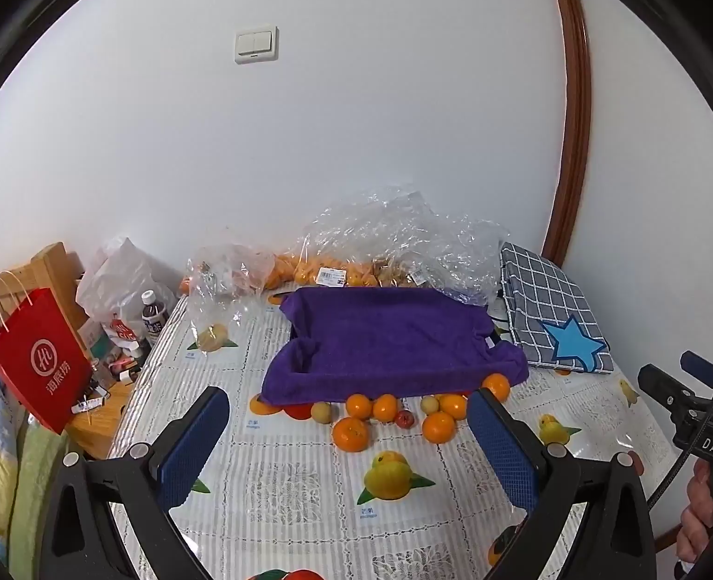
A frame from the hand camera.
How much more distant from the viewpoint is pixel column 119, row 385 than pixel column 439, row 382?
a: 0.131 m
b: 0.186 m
a: 0.131 m
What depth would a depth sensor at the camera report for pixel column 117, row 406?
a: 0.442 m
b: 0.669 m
a: 0.442 m
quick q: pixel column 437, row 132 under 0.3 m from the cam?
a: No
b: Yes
a: No
